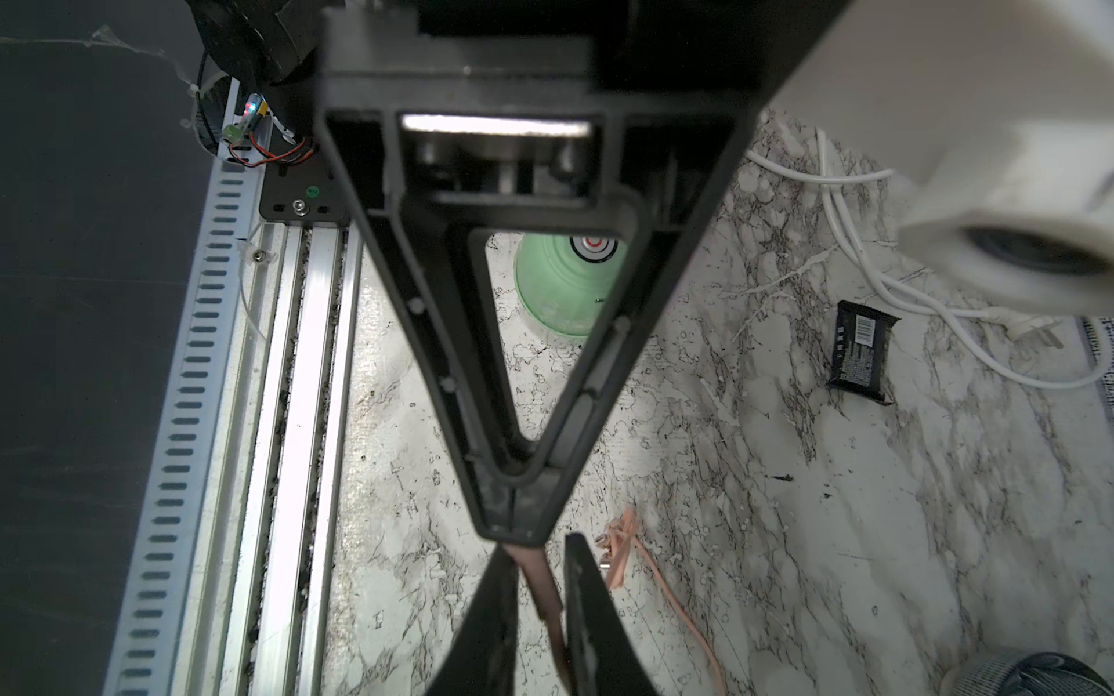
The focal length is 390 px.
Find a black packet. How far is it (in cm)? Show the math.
Pixel: (861, 348)
Edges: (859, 394), (869, 307)
Size in pixels = sqrt((869 - 859)^2 + (394 - 307)^2) = 88 px
Actual size: about 7.8 cm
Distance = focal length * actual size / size in pixels = 390 * 7.8 / 88 = 34.6 cm
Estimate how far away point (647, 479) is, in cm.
32.0
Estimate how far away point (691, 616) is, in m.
0.300
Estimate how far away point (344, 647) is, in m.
0.272
